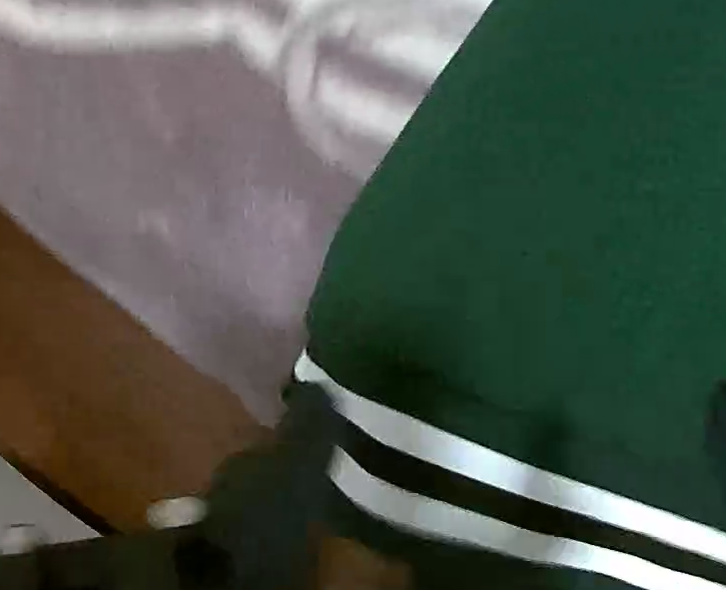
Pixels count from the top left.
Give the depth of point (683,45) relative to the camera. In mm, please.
213 mm
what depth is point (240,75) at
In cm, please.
25.6 cm
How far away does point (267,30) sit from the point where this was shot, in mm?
253 mm
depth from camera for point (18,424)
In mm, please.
899 mm
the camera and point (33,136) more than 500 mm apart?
Nope
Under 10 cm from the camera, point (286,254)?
Nope
